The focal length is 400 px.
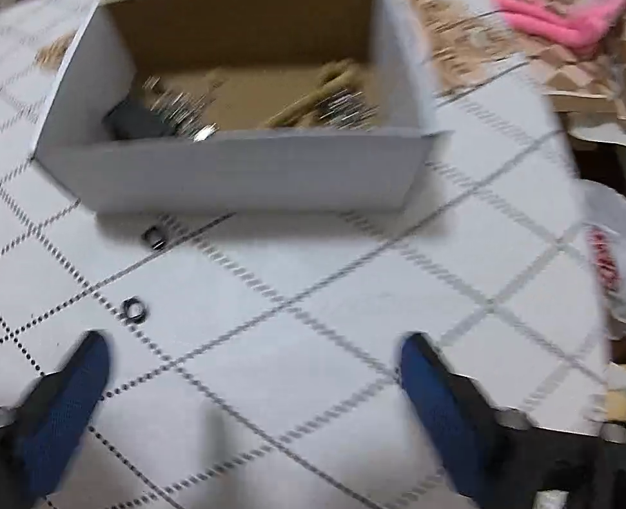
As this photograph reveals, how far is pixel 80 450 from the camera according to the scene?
0.534 feet

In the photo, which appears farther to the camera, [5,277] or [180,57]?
[180,57]

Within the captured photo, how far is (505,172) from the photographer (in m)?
0.220

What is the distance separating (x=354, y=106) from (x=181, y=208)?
0.385ft

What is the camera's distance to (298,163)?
0.532 feet

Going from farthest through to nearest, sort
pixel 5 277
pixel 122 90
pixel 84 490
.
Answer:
pixel 122 90 → pixel 5 277 → pixel 84 490

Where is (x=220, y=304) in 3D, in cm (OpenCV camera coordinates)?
(-4.5, 2.5, 19.2)

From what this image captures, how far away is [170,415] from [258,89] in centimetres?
19.7

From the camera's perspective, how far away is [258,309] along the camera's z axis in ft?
0.630

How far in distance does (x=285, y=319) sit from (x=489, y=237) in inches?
4.67

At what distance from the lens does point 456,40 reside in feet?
0.850

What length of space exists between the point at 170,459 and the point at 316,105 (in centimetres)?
20.6

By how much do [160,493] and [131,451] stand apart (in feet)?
0.084

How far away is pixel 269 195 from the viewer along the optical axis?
7.45 inches

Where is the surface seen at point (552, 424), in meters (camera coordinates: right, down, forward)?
(0.131, 0.091, 0.171)

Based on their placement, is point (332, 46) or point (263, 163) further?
point (332, 46)

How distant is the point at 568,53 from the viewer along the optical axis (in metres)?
0.566

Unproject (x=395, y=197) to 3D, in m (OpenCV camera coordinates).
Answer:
(0.042, -0.028, 0.195)

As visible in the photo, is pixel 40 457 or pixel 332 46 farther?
pixel 332 46

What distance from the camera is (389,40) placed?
193mm

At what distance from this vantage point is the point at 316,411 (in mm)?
176

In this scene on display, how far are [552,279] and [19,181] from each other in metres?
0.345

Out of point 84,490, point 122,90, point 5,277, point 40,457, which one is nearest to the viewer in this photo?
point 40,457
